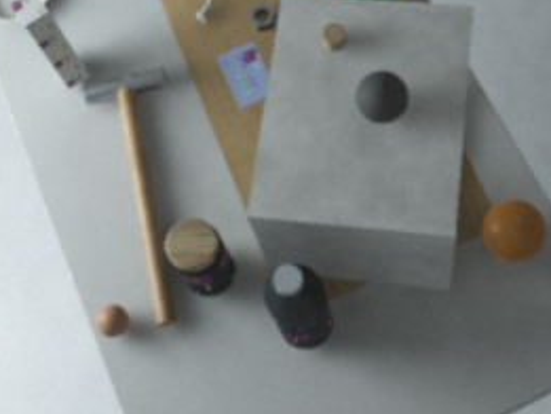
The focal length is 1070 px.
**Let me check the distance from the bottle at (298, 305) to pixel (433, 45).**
1.1ft

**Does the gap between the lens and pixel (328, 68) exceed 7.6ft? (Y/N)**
N

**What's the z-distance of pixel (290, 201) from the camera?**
3.7ft

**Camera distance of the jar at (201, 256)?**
4.0ft

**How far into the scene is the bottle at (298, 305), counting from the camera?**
3.8ft

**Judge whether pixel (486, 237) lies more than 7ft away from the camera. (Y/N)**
N

